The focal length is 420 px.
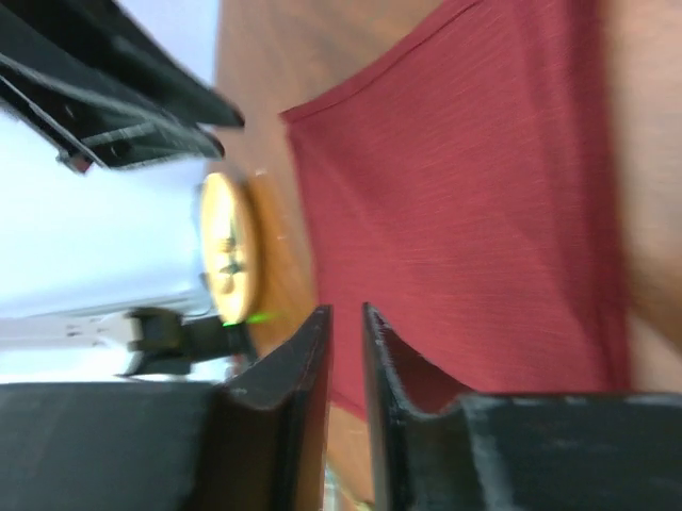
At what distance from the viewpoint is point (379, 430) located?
0.213 ft

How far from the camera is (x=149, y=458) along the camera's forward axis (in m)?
0.030

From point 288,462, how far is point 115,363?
0.531 meters

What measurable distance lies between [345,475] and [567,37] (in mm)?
362

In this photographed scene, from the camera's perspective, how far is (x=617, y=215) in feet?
0.496

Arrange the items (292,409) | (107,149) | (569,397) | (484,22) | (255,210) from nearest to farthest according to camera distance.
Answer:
(569,397) → (292,409) → (484,22) → (107,149) → (255,210)

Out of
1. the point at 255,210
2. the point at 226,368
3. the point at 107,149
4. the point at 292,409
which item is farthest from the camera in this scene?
the point at 226,368

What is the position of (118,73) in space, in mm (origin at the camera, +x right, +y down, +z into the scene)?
(-118, -96, 212)

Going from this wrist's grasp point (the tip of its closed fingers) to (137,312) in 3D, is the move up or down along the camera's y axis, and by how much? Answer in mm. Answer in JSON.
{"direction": "down", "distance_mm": 47}

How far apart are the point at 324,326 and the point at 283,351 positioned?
0.078 feet

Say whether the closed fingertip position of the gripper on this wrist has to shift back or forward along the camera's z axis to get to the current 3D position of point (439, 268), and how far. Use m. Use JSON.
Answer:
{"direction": "forward", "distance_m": 0.082}

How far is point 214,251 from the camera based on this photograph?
24.32 inches

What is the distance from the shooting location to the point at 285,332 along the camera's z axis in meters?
0.463

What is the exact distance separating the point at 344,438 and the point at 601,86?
32.0 cm

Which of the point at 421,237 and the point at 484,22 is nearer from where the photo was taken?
the point at 484,22

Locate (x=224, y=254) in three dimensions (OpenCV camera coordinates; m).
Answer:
(-0.181, -0.010, 0.605)

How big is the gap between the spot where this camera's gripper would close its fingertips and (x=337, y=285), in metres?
0.187

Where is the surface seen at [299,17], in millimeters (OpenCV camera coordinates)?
(-41, -203, 344)

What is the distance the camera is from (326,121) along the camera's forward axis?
31.8cm

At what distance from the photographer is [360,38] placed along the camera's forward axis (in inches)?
10.82

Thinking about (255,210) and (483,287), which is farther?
(255,210)

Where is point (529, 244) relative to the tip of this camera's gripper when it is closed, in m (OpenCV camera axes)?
(0.080, -0.026, 0.034)

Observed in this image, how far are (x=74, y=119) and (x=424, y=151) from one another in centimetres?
18.8

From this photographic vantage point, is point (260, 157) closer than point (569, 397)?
No

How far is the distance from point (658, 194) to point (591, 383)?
3.00 inches

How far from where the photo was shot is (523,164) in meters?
0.181

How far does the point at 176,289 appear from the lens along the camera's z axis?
3.026 feet
